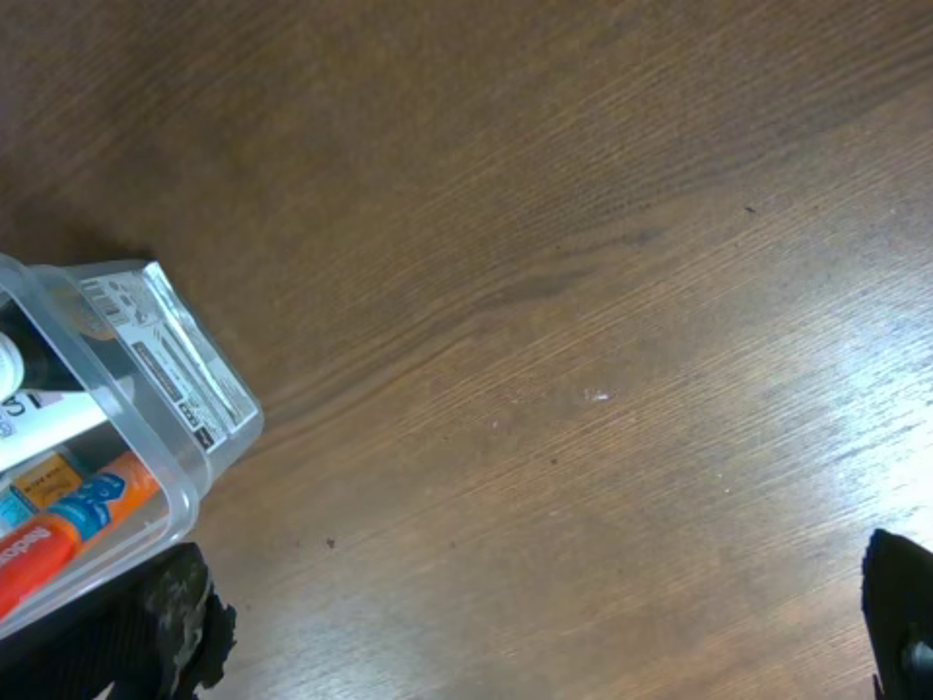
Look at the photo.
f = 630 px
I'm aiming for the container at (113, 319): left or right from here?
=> left
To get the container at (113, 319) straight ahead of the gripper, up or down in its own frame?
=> down
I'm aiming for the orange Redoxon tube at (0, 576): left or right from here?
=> left
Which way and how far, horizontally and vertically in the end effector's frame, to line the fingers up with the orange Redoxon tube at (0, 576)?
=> 211 mm to the left; 121 mm down
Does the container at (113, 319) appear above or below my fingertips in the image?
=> above
